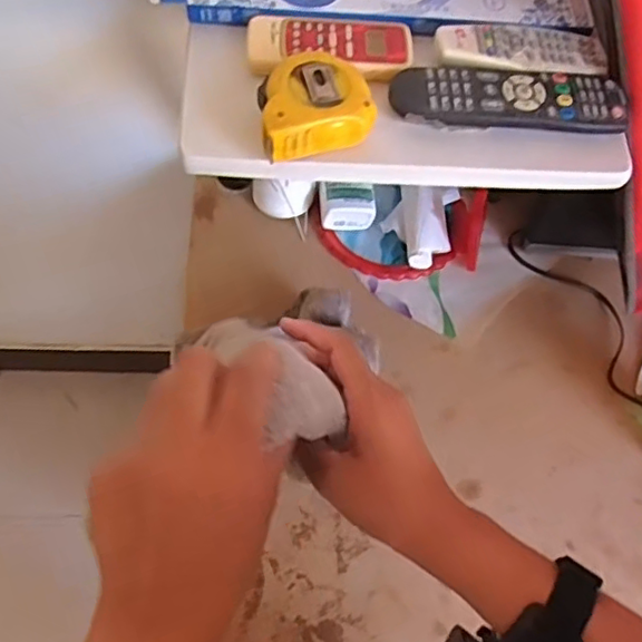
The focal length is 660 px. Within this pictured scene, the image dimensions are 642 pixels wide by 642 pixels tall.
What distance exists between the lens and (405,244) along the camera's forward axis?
73.3cm

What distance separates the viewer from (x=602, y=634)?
330 millimetres

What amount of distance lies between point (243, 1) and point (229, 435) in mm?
407

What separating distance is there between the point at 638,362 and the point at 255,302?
410 mm

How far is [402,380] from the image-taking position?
689mm

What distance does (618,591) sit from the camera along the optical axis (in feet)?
1.99

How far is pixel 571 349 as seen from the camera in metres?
0.71

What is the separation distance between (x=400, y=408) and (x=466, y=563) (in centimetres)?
8.8

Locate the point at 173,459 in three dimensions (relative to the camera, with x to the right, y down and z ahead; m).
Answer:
(-0.057, 0.054, 0.258)

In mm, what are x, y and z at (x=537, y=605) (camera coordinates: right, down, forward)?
(109, 144, 335)

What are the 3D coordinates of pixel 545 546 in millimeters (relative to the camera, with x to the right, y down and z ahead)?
(209, 210, 618)

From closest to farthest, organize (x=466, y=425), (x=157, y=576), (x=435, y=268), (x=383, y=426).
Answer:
(x=157, y=576), (x=383, y=426), (x=466, y=425), (x=435, y=268)

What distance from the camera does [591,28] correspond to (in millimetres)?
566

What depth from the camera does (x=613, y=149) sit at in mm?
535

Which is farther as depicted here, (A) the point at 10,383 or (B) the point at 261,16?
(A) the point at 10,383

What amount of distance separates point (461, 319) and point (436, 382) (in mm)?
81

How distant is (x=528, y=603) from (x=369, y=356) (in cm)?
25.4

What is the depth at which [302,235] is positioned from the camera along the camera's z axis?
2.432 feet

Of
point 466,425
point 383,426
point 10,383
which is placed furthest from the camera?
point 10,383

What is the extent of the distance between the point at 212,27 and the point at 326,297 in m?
0.26

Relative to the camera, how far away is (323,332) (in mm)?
391

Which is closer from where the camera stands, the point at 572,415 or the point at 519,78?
the point at 519,78

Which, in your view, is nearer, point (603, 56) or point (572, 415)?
point (603, 56)
